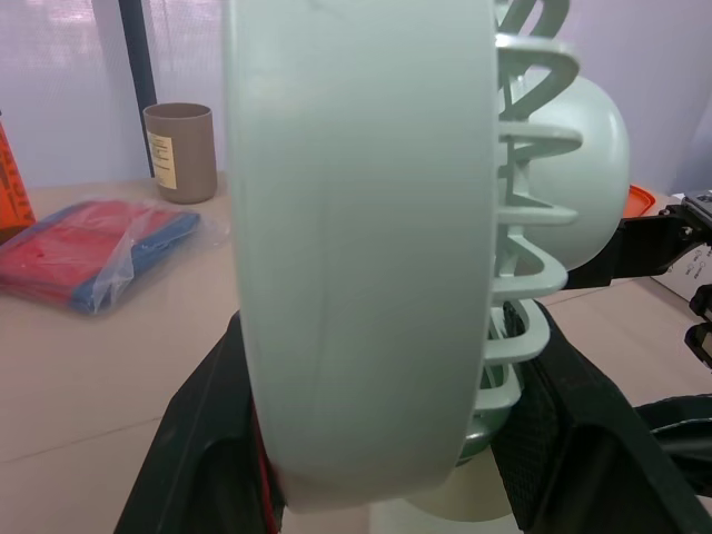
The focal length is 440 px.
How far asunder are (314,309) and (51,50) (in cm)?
72.1

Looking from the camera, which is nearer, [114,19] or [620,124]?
[620,124]

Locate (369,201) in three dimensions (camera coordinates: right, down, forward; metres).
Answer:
(0.002, -0.008, 0.057)

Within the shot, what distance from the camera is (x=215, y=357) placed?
2.93 inches

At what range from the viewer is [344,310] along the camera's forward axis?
6.0cm

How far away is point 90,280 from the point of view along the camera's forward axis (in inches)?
12.99

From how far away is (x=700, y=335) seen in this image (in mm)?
173

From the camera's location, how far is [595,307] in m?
0.397

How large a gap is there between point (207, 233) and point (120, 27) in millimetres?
366

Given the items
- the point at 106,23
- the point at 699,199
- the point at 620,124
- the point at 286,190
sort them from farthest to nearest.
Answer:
the point at 106,23 → the point at 699,199 → the point at 620,124 → the point at 286,190

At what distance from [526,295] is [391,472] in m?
0.032

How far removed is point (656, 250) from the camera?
17.1cm

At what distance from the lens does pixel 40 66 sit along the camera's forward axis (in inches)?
23.01

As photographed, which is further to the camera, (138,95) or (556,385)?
(138,95)

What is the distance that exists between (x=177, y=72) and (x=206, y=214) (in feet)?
0.974

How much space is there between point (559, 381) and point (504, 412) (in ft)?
0.036

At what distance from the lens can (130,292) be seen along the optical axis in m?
0.367

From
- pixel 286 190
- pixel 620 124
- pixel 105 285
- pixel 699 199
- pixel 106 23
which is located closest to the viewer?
pixel 286 190

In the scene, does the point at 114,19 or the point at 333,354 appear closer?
the point at 333,354

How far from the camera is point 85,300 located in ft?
1.083

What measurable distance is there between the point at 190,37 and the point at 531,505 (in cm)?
73.9

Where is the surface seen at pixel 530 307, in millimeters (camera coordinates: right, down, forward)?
(29, 7, 71)

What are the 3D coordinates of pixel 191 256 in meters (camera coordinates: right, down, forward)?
(-0.158, -0.009, 0.424)
